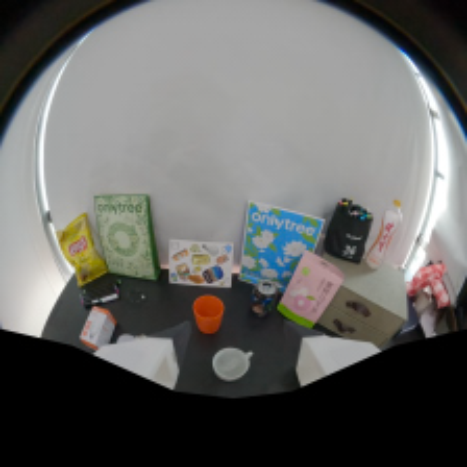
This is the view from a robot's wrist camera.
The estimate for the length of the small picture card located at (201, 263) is 20.6 centimetres.
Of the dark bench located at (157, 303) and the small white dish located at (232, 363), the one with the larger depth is the dark bench.
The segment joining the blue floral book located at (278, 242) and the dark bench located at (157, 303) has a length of 40.5 centimetres.
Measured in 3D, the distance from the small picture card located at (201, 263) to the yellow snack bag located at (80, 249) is 44.1 centimetres.
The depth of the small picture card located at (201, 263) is 57.6 centimetres.
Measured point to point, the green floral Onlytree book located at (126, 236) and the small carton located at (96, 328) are 29.7 centimetres apart.
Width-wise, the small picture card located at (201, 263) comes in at 14.6 centimetres.
